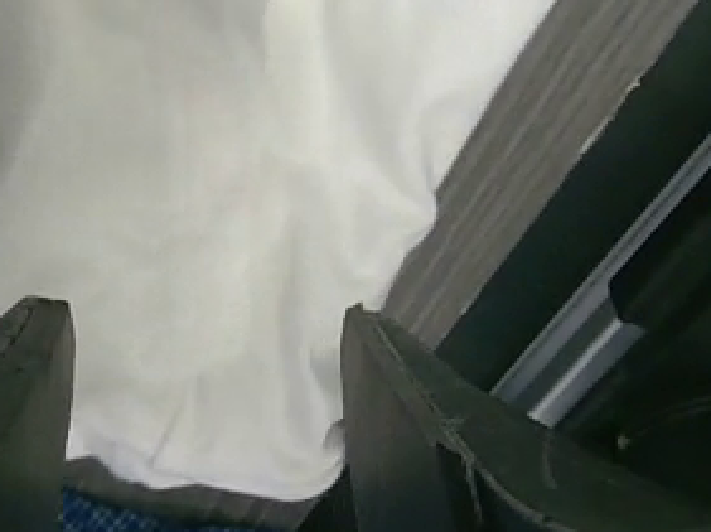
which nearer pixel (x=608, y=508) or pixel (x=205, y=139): pixel (x=608, y=508)
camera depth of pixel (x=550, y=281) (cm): 28.6
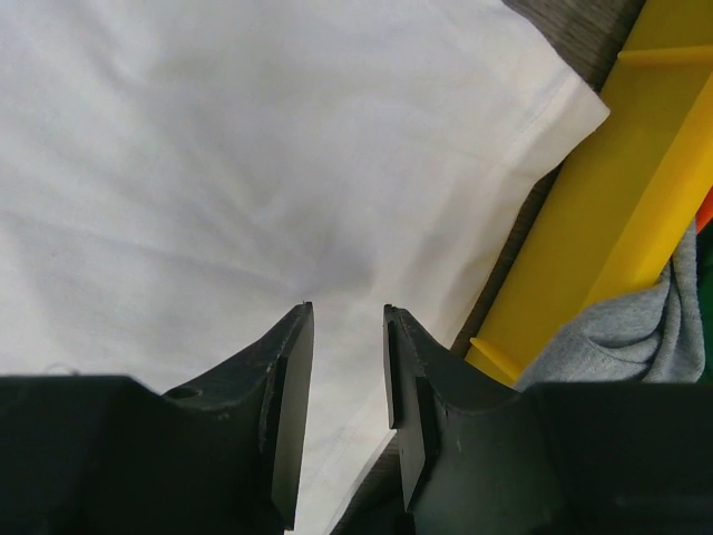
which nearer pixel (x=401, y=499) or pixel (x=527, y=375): pixel (x=527, y=375)
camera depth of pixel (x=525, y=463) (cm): 3.9
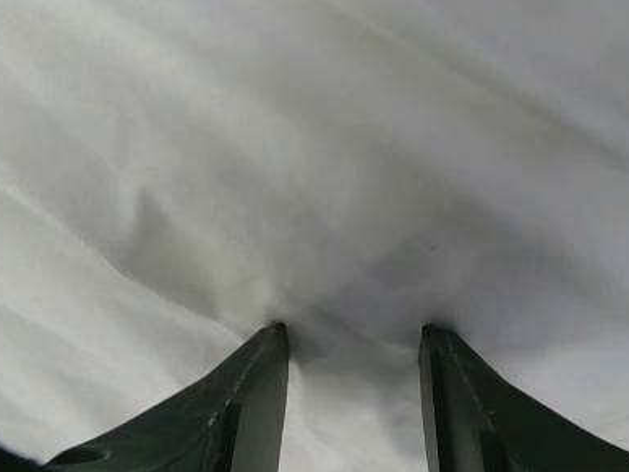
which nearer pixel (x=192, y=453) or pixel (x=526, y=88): pixel (x=192, y=453)
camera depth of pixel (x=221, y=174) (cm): 13.0
